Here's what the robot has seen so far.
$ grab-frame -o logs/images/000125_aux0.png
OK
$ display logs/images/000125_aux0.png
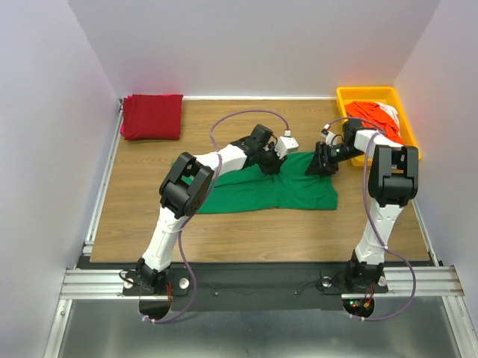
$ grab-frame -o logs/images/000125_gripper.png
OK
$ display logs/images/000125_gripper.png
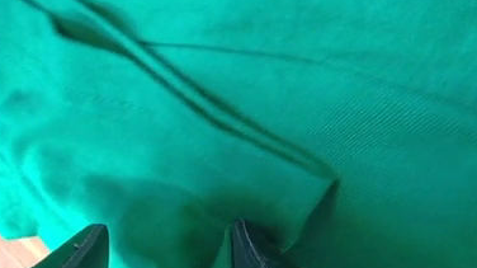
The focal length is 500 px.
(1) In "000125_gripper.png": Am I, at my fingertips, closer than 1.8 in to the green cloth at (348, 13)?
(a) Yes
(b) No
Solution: b
